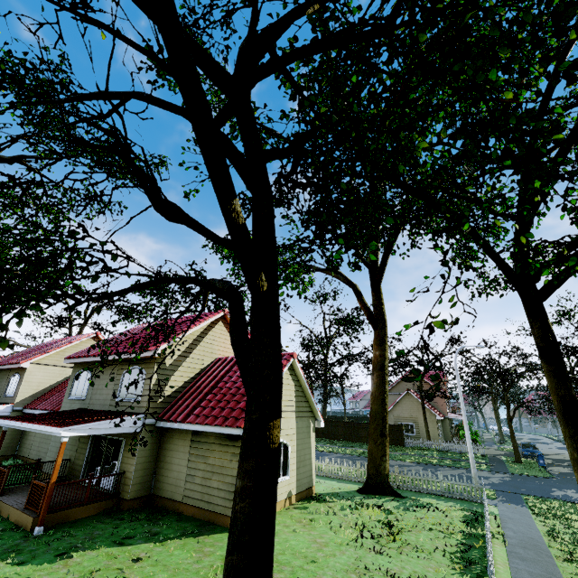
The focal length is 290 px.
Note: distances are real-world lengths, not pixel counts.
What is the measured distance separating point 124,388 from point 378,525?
12.8 meters

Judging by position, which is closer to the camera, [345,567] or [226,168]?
[226,168]

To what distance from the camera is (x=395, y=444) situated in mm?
34031

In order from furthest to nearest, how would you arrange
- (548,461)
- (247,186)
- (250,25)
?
(548,461), (250,25), (247,186)

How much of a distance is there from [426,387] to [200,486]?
3913 cm

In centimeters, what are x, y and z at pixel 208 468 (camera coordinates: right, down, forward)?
(-325, 720, 1161)

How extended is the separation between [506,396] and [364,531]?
25.8m

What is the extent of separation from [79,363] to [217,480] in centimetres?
1211

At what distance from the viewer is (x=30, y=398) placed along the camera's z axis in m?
21.2

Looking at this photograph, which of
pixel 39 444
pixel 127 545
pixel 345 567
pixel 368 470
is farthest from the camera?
pixel 39 444

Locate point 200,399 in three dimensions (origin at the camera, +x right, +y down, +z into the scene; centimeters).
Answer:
(-413, 519, 1356)

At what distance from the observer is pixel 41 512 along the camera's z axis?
31.6ft

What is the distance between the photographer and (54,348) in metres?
22.9

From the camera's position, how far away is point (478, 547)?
9719 millimetres

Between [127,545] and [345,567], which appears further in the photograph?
[127,545]

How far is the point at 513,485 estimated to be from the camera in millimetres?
18797

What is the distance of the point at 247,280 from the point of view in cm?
353

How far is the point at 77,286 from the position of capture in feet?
11.7

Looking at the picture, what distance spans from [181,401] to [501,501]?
57.0 feet

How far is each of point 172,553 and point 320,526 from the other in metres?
5.14

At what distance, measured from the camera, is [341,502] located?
1347 cm

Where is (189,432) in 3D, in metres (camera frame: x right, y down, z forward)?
(-4.40, 6.31, 12.74)

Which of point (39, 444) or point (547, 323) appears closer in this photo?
point (547, 323)
